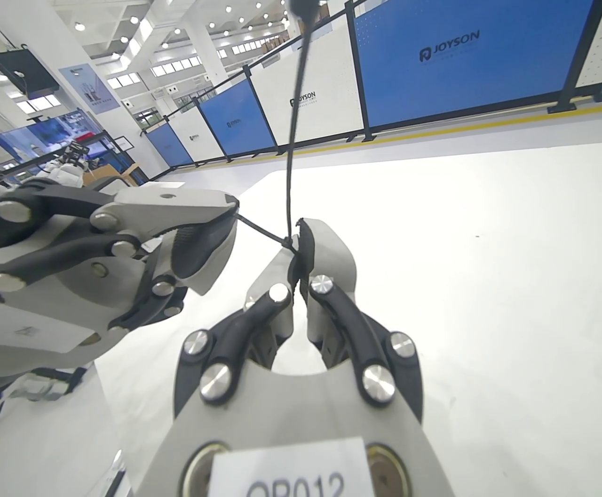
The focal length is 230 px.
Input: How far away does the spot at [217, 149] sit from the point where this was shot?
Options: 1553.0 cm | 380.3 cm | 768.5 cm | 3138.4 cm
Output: 380.3 cm
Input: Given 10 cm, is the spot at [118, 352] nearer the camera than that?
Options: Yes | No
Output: No
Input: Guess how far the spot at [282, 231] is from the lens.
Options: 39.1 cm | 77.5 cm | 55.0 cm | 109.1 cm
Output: 39.1 cm
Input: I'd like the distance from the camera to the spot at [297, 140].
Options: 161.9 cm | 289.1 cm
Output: 289.1 cm
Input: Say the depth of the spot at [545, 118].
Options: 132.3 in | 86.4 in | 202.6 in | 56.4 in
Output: 56.4 in
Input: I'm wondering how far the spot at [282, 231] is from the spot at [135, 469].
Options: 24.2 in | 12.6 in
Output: 12.6 in
